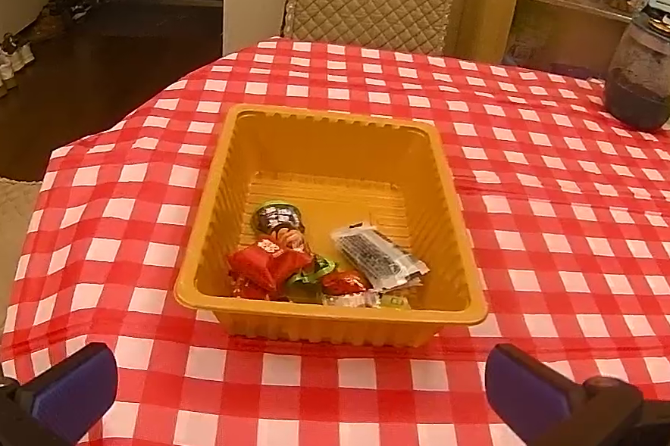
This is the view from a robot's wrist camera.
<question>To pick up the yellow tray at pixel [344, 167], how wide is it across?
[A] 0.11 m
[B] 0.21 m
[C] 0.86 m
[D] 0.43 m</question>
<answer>B</answer>
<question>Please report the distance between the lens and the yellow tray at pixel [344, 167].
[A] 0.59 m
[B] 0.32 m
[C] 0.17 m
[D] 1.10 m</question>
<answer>A</answer>
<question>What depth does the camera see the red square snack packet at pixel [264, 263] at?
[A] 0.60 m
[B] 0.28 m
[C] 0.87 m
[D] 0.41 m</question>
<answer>D</answer>
